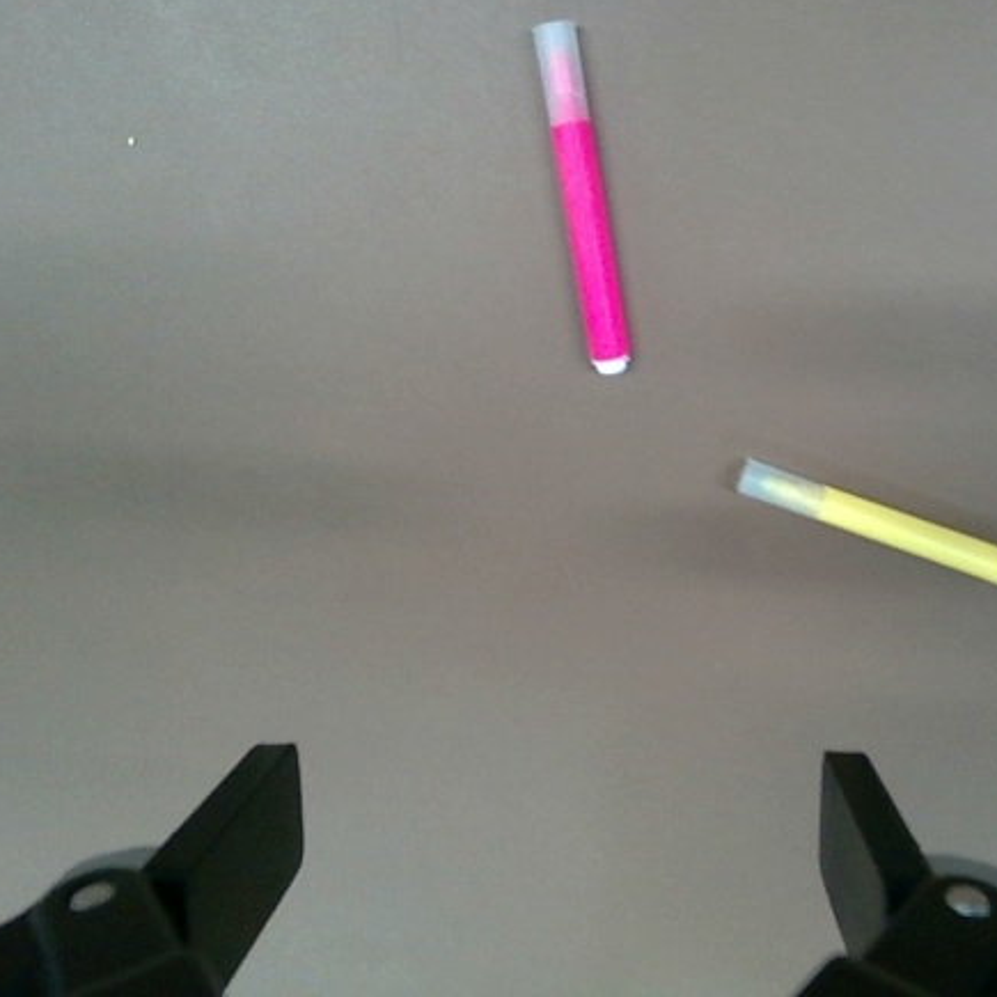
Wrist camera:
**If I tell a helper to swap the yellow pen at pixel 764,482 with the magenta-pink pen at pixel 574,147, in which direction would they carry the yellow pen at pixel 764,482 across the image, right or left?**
left

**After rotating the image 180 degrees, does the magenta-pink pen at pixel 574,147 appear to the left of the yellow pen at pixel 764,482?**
no

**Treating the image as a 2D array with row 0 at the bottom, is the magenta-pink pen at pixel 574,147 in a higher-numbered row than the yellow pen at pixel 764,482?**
yes

